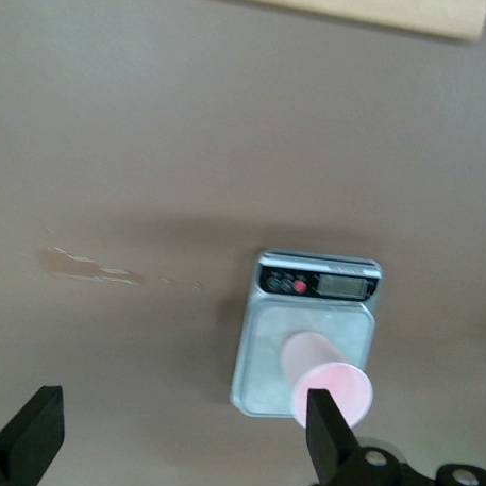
<question>The small spill stain at (x=54, y=261) sits on which side of the fingers, left or right?
A: left
B: right</question>
<answer>A</answer>
<question>The wooden cutting board at (x=451, y=9) sits on which side of the fingers, left or right?
A: right
B: left</question>
<answer>A</answer>
<question>The pink cup at (x=314, y=365) sits on which side of the fingers, left or right?
A: right
B: left</question>
<answer>A</answer>
<question>In the direction the gripper is pointing, how far off is the pink cup at (x=314, y=365)?
A: 217 mm
B: 143 mm
C: 329 mm</question>
<answer>A</answer>
<question>In gripper-forward terms, how far away is the wooden cutting board at (x=451, y=9) from the tips?
A: 176 mm
B: 260 mm</question>
<answer>B</answer>
<question>How far does the hand have to reach forward to get level with the small spill stain at (x=54, y=261)?
A: 1164 mm
B: 278 mm
C: 136 mm
D: 569 mm</question>
<answer>B</answer>
